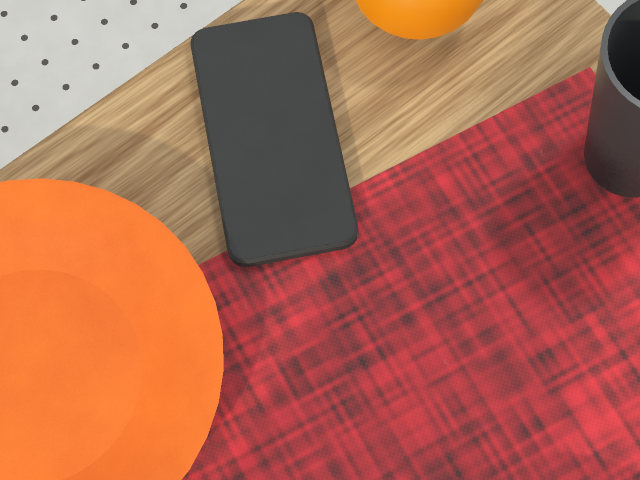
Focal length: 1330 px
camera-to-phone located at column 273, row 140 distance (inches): 28.1
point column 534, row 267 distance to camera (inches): 27.3
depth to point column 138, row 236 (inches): 26.9
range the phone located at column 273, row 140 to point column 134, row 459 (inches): 7.3
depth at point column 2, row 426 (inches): 26.0
